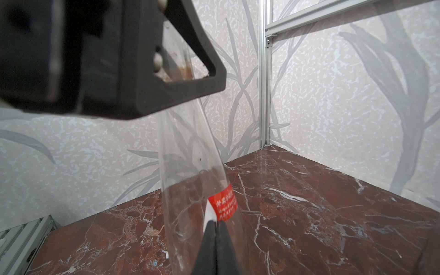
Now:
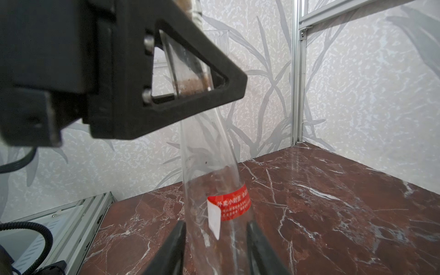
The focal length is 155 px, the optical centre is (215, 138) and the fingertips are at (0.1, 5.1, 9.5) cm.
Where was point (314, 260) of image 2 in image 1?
[291, 270]
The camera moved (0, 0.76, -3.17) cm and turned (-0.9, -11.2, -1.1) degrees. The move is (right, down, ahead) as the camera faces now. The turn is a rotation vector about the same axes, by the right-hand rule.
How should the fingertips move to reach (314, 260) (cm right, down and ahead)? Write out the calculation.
Match in image 1: (291, 270)
Lens distortion: small
Corrected for the turn = (291, 270) rotated by (0.9, 11.2, 1.1) degrees = (329, 284)
Disparity in y = 284 - 260 = 24 px
Pixels from centre = 284 - 138 = 146 px
Depth = (focal length · move down - pixels from centre · move ahead) / disparity = (155 · 0.76 - 146 · (-3.17)) / 24 = (117.8 - (-462.82)) / 24 = 580.62 / 24 = 24.2 cm
Right of the camera ≈ 15.6 cm
Down from the camera ≈ 17.9 cm
Offset = (right, down, depth) - fingertips = (15.6, 17.9, 24.2) - (0.1, 5.1, 9.5) = (15.5, 12.8, 14.7) cm
Between the fingers? no
